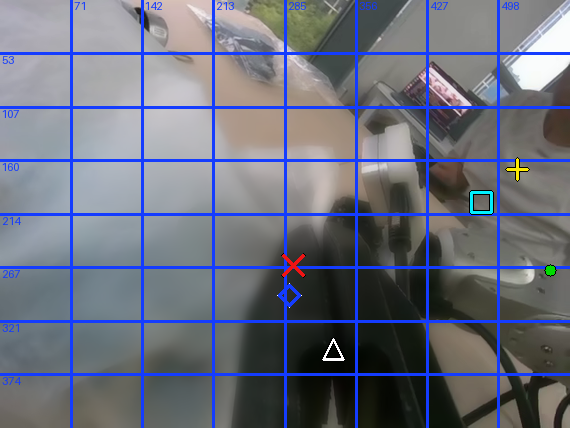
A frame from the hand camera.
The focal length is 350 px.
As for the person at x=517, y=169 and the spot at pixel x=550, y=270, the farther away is the person at x=517, y=169.
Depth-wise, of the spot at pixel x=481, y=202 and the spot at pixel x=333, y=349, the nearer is the spot at pixel x=333, y=349.
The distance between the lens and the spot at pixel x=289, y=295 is 2.6 in.
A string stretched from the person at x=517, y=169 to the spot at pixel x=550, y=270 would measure 31.3 in.
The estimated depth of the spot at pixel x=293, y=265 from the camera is 2.9 in.
